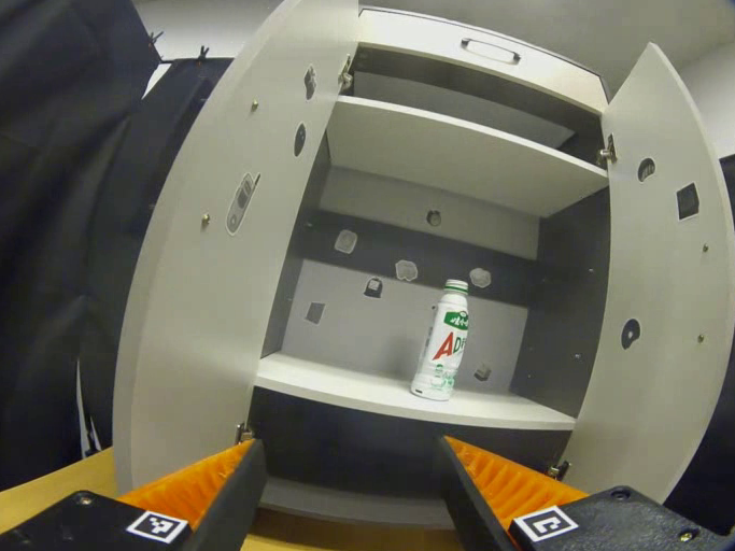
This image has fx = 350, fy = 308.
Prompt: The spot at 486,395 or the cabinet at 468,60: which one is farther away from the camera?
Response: The spot at 486,395.

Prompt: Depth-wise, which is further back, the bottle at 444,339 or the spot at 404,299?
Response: The spot at 404,299.

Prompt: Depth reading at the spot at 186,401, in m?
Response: 0.202 meters.

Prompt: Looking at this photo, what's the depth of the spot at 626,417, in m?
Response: 0.300 meters.

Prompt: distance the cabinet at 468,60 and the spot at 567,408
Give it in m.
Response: 0.675 meters.

